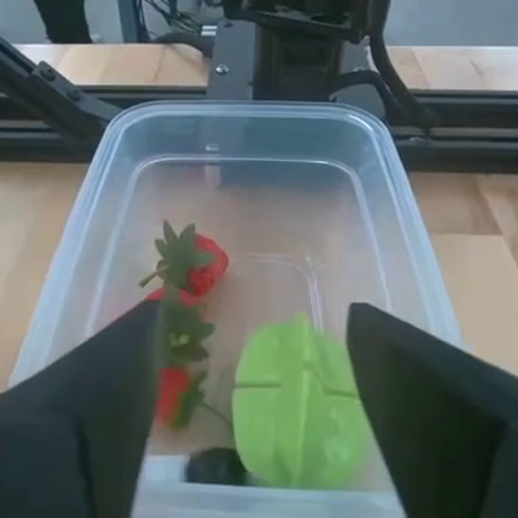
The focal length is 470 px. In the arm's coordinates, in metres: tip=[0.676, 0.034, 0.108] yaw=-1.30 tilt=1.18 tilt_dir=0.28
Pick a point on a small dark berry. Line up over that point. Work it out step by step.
Small dark berry: at (216, 464)
Going straight down, the gripper lands at: (250, 436)
Offset right in the image ~ -0.012 m
Offset up in the image ~ 0.006 m, after correcting for the viewing angle (in raw pixels, the point is below the landing spot)
Image right, in the arm's axes = (cos(yaw), sin(yaw)) = (cos(-1.30), sin(-1.30)) = (0.267, -0.964)
Image up, in the arm's axes = (-sin(yaw), cos(yaw)) = (0.964, 0.267)
Move = offset right * image right + offset up * image up = -0.012 * (0.267, -0.964) + 0.006 * (0.964, 0.267) = (0.003, 0.013) m
Goal = tip + move = (0.676, 0.034) + (0.003, 0.013) = (0.679, 0.047) m
Length of the move = sqrt(0.003**2 + 0.013**2) = 0.013 m
Lined up to begin with (within 0.02 m)? 0.013 < 0.02, so yes
